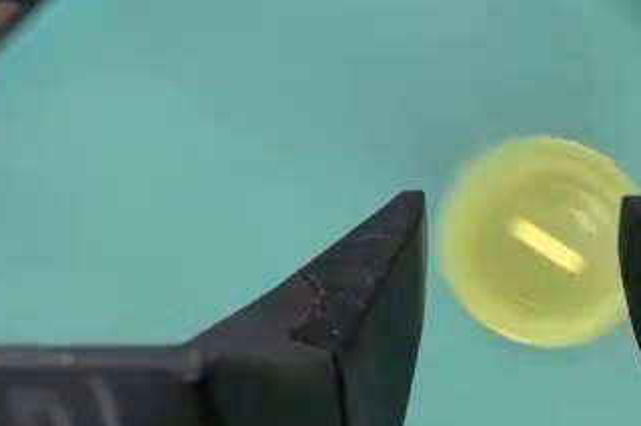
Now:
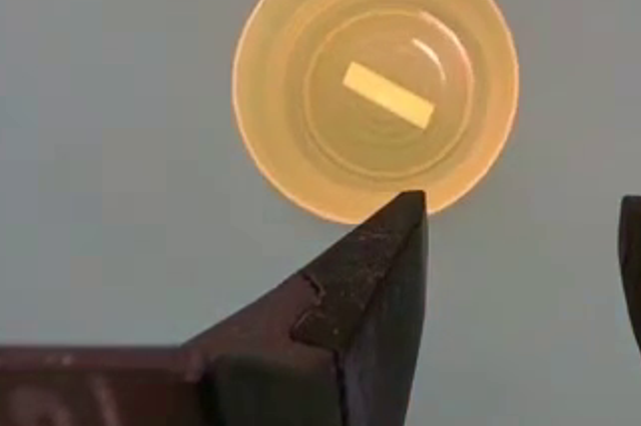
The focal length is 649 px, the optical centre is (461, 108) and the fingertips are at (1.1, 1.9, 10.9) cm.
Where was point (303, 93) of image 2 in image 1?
[488, 244]
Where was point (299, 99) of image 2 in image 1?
[484, 246]
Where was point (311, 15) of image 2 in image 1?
[493, 187]
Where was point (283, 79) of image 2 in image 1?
[473, 233]
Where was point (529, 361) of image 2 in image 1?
out of view
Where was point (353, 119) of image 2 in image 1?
[525, 264]
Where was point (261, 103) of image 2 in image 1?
[460, 249]
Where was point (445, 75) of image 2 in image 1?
[593, 234]
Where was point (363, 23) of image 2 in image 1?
[532, 193]
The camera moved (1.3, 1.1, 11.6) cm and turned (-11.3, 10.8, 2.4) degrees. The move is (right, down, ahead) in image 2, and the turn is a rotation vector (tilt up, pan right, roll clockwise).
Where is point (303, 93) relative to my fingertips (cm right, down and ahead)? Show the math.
Same point in image 1: (488, 244)
Lens distortion: small
Without the rotation = (488, 244) rotated by (11.3, -10.8, -2.4) degrees = (368, 116)
Parallax in x = 368 - 303 = 65 px
Pixels from centre = 368 - 461 = -93 px
Depth = (focal length * move right - pixels from centre * move ahead) / parallax = (649 * 1.3 - (-93) * 11.6) / 65 = (843.7 - (-1078.8)) / 65 = 1922.5 / 65 = 29.6 cm
Right of the camera = (x - centre x) * depth / focal length = (303 - 461) * 29.6 / 649 = -7.2 cm
Down from the camera = (y - centre y) * depth / focal length = (93 - 108) * 29.6 / 649 = -0.7 cm
Offset = (right, down, depth) - fingertips = (-7.2, -0.7, 29.6) - (1.1, 1.9, 10.9) = (-8.3, -2.6, 18.7) cm
If I closed now, would that point be between the fingertips? no
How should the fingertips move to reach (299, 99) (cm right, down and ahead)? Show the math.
Same point in image 1: (484, 246)
Lens distortion: small
Without the rotation = (484, 246) rotated by (11.3, -10.8, -2.4) degrees = (364, 118)
Parallax in x = 364 - 299 = 65 px
Pixels from centre = 364 - 461 = -97 px
Depth = (focal length * move right - pixels from centre * move ahead) / parallax = (649 * 1.3 - (-97) * 11.6) / 65 = (843.7 - (-1125.2)) / 65 = 1968.9 / 65 = 30.3 cm
Right of the camera = (x - centre x) * depth / focal length = (299 - 461) * 30.3 / 649 = -7.6 cm
Down from the camera = (y - centre y) * depth / focal length = (99 - 108) * 30.3 / 649 = -0.4 cm
Offset = (right, down, depth) - fingertips = (-7.6, -0.4, 30.3) - (1.1, 1.9, 10.9) = (-8.7, -2.3, 19.4) cm
If I closed now, would that point be between the fingertips? no
